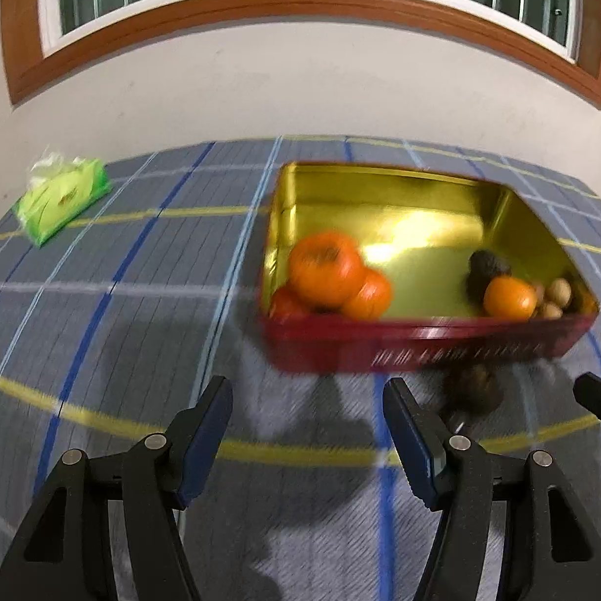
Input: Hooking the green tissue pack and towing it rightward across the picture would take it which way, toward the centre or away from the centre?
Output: toward the centre
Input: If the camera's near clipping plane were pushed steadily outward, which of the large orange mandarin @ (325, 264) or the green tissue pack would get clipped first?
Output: the large orange mandarin
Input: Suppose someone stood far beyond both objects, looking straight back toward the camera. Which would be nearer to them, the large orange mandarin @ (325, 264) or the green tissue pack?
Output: the green tissue pack
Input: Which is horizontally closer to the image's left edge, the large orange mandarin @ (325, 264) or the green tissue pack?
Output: the green tissue pack
